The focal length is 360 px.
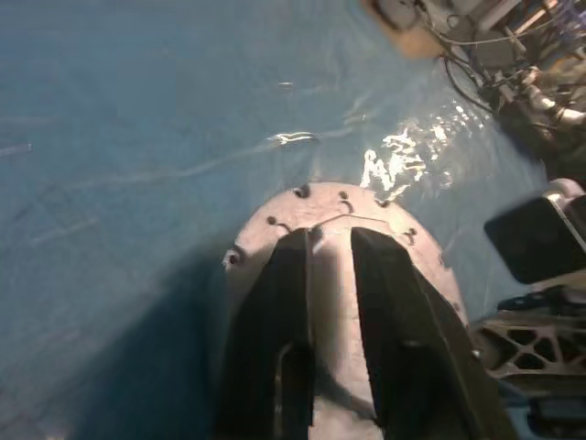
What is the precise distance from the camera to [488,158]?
0.448 meters

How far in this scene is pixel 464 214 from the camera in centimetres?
30.8

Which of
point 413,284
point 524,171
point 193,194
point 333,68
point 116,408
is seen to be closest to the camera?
point 413,284

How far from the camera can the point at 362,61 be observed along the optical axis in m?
0.348

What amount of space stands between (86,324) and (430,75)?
19.90 inches

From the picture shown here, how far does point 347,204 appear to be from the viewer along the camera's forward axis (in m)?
0.132

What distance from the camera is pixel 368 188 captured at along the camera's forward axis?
239 mm

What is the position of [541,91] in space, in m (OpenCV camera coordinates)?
(0.403, -0.212, 0.582)

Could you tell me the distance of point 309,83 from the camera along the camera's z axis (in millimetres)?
261

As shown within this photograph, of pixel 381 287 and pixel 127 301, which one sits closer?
pixel 381 287

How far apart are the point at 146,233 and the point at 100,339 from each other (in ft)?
0.129

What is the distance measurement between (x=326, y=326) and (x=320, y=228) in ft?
0.108

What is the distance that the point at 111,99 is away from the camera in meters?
0.148

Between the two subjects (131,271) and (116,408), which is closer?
(116,408)

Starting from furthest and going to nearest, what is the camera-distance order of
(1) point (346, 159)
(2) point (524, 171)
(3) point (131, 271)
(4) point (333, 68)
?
(2) point (524, 171), (4) point (333, 68), (1) point (346, 159), (3) point (131, 271)

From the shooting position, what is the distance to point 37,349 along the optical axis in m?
0.093

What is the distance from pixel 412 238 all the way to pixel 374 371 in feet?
0.256

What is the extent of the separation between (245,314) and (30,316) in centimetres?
6.7

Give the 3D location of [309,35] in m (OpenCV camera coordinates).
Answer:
(0.015, -0.158, 0.306)

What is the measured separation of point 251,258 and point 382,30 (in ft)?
1.450

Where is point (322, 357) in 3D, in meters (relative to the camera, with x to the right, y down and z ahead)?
(0.008, 0.034, 0.093)

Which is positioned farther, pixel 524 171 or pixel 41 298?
pixel 524 171

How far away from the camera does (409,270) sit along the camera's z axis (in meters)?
0.074
